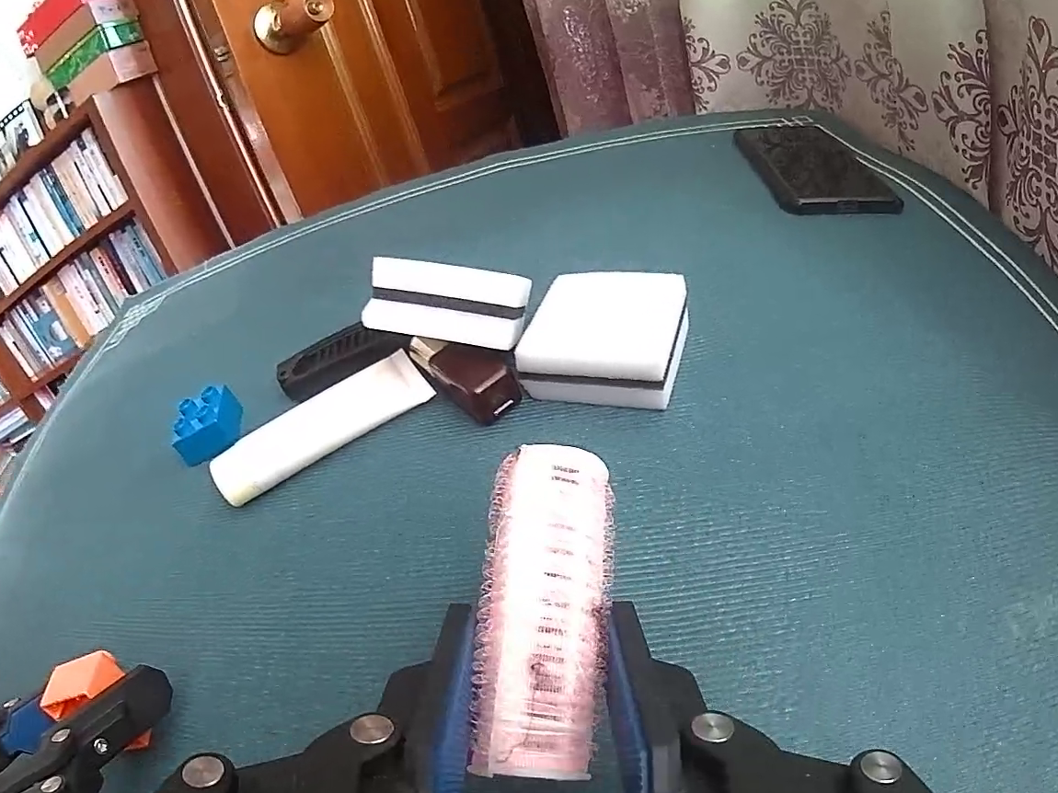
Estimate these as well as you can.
Tell me if the pink hair roller at [551, 590] would slide into a 3.7cm opening without touching the sides. Return JSON.
Answer: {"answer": true}
Find the distance between the brown bottle at [476, 383] and the camera. Report lengths in centimeters. Return JSON.
Answer: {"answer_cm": 20.5}
how far is the white tube at [319, 438] from the brown bottle at [476, 383] in real life
Report lengths in centimeters. Return JSON.
Answer: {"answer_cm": 7.1}
how far is the black comb at [333, 360] from the black phone at [816, 171] in real life
Report lengths in centimeters. Return JSON.
Answer: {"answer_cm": 31.1}
